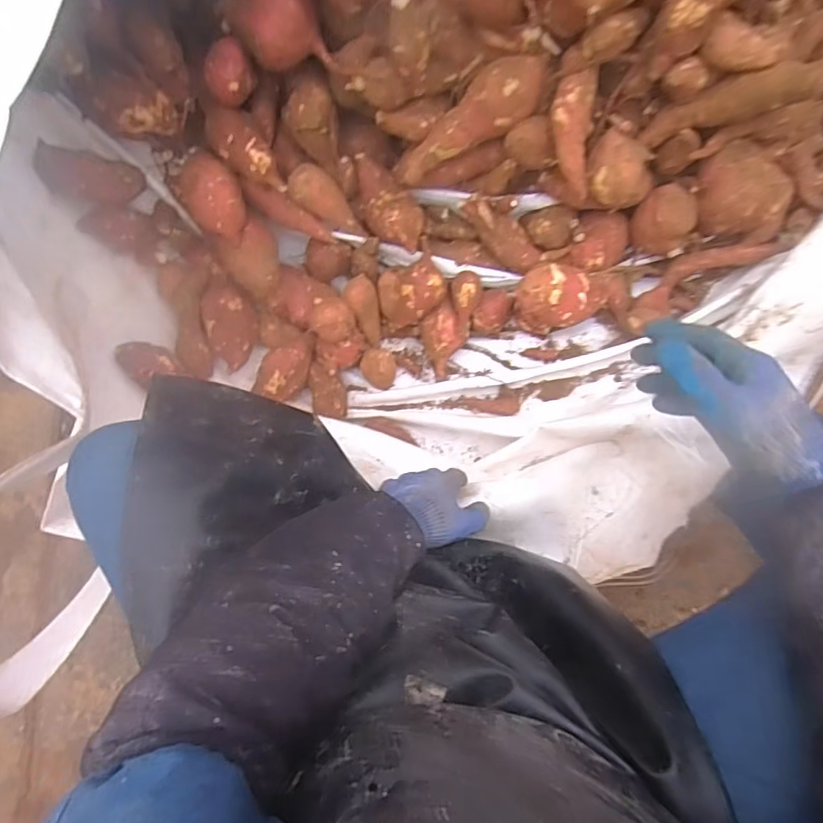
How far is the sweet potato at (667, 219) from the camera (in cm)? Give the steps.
Opposite edges: (665, 184), (665, 255)
Real size ~ 10.3 cm
Apparent size = 255 - 184 = 71 px
Focal length ~ 530 px
Depth = focal length * real size / apparent size = 530 * 10.3 / 71 = 76.9 cm
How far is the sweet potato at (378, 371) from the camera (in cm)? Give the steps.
Opposite edges: (379, 347), (379, 389)
Real size ~ 6.9 cm
Apparent size = 389 - 347 = 42 px
Depth = focal length * real size / apparent size = 530 * 6.9 / 42 = 87.1 cm
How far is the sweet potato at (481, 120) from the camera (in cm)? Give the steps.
Opposite edges: (411, 186), (542, 56)
Real size ~ 23.9 cm
Apparent size = sqrt((542 - 411)**2 + (186 - 56)**2) = 185 px
Depth = focal length * real size / apparent size = 530 * 23.9 / 185 = 68.5 cm
